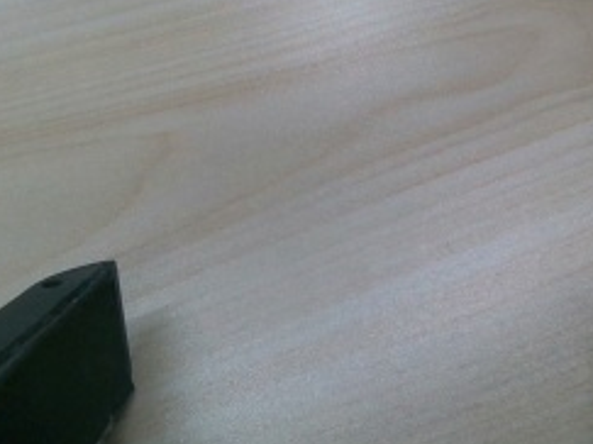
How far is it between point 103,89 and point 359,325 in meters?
0.088

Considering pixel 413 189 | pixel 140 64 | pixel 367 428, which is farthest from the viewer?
pixel 140 64

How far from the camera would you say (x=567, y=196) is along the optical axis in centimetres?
11.6

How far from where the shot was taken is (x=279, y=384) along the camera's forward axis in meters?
0.101

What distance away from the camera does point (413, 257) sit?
0.365ft

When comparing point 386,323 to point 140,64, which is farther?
point 140,64

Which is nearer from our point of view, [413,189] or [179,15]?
[413,189]

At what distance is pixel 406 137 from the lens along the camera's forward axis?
0.412ft

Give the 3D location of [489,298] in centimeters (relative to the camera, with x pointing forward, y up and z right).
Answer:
(10.6, -1.6, 4.0)

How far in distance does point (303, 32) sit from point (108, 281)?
0.091 meters

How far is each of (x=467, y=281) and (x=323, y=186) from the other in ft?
0.125

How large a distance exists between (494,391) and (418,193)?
0.045 meters

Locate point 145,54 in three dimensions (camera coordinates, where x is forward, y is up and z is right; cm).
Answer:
(14.2, 4.3, -3.9)

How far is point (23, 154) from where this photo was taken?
0.129m

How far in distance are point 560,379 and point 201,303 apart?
0.072 meters

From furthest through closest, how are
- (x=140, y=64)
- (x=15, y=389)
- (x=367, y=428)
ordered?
(x=140, y=64) → (x=367, y=428) → (x=15, y=389)

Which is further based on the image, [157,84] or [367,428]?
[157,84]

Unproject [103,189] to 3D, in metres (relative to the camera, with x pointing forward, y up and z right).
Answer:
(0.124, 0.007, -0.044)

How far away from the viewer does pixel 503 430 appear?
9.4 cm

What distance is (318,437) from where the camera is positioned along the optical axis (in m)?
0.096

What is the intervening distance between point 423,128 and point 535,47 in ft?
0.132

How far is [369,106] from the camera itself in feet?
0.428

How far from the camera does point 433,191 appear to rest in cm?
11.8
